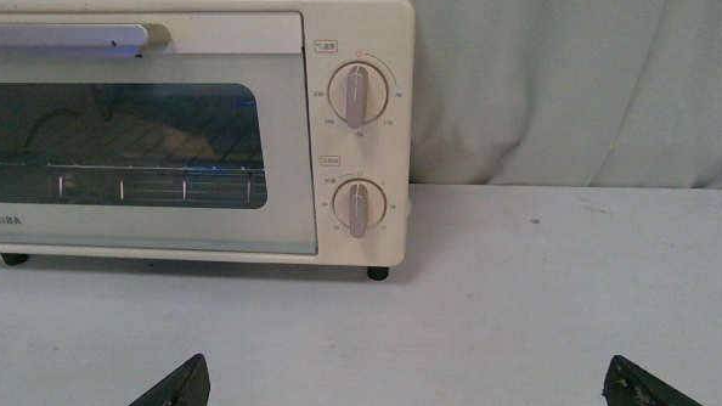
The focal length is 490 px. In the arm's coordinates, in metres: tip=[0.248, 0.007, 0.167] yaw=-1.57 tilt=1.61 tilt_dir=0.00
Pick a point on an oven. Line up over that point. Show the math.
Oven: at (297, 235)
Going straight down, the gripper lands: below the image
Gap right in the image ≈ -0.056 m
Gap up in the image ≈ 0.246 m
Image right, in the arm's axes = (cos(yaw), sin(yaw)) = (cos(-1.57), sin(-1.57)) = (0.001, -1.000)
Image up, in the arm's axes = (-sin(yaw), cos(yaw)) = (1.000, 0.001)
Move = gap right · image right + gap up · image up = -0.056 · (0.001, -1.000) + 0.246 · (1.000, 0.001) = (0.246, 0.056) m
Target = tip + move = (0.248, 0.007) + (0.246, 0.056) = (0.494, 0.063) m
Length of the move = √(0.246² + 0.056²) = 0.252 m
Already lined up (within 0.02 m)? 0.252 ≥ 0.02, so no
